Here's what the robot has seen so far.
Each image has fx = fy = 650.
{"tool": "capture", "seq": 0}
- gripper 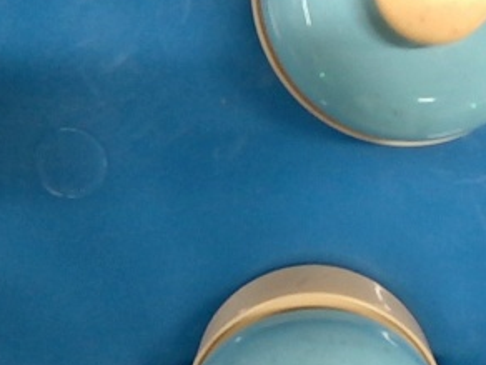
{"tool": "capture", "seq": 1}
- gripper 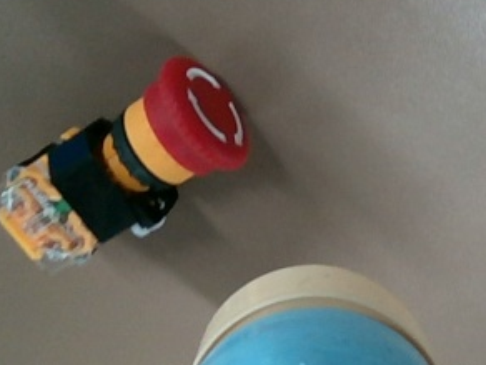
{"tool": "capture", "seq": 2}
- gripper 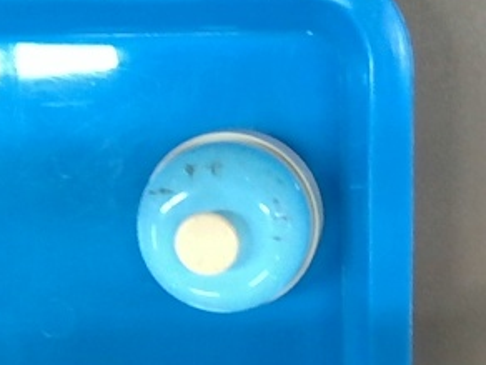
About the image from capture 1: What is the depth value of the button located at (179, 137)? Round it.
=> 0.19 m
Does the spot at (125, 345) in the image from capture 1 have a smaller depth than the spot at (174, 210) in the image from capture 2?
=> nope
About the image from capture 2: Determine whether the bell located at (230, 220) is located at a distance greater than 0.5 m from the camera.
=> nope
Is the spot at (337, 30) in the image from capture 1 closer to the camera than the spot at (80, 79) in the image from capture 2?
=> yep
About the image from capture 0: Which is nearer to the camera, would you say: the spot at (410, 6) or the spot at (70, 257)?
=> the spot at (410, 6)
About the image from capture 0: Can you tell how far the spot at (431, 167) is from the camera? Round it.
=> 0.15 m
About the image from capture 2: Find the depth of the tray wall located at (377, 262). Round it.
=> 0.21 m
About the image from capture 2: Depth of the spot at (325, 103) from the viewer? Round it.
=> 0.23 m
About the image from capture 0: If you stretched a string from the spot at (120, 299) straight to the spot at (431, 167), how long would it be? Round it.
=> 0.08 m
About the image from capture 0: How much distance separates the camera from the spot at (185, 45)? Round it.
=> 0.15 m
